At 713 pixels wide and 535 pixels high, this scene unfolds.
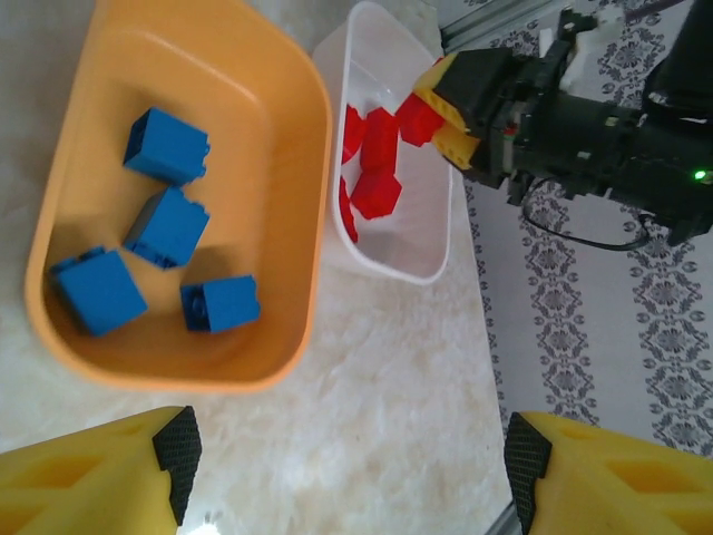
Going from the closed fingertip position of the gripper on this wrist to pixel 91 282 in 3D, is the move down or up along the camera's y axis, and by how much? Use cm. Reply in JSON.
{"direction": "up", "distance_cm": 2.8}

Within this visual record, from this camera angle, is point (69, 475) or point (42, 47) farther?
point (42, 47)

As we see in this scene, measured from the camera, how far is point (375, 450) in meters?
0.427

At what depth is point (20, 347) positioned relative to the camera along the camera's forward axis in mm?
233

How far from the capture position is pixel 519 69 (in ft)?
0.980

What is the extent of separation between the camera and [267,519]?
331 mm

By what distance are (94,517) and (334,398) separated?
347 mm

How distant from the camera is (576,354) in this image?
61.9 centimetres

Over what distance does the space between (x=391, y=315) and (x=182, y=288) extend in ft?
0.775

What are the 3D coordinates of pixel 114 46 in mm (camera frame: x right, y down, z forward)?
(-151, -144, 278)

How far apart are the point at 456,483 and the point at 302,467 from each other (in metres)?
0.251

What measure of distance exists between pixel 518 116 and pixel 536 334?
1.516 ft

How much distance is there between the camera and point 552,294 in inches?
24.89

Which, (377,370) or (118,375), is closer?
(118,375)

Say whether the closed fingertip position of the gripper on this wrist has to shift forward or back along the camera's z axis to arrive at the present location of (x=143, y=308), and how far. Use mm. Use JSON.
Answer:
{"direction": "forward", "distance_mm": 154}

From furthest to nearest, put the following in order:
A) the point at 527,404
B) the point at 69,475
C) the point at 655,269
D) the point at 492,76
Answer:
the point at 527,404
the point at 655,269
the point at 492,76
the point at 69,475

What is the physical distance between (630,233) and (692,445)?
0.273 m

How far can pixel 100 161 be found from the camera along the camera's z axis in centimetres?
26.8

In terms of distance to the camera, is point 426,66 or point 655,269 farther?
point 655,269

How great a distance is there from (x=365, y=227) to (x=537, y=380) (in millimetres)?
402

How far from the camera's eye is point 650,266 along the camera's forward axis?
54.7cm

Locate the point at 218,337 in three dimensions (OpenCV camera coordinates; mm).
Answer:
(-92, 47, 310)

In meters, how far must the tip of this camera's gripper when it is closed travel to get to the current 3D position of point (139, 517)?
0.042

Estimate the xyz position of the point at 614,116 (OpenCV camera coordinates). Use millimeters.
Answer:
(164, -95, 267)

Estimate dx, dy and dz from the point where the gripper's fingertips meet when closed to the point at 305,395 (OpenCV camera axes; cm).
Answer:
(-3.8, 7.1, 27.8)

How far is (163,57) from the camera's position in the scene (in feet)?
0.999

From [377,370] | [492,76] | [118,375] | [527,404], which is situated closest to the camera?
[118,375]
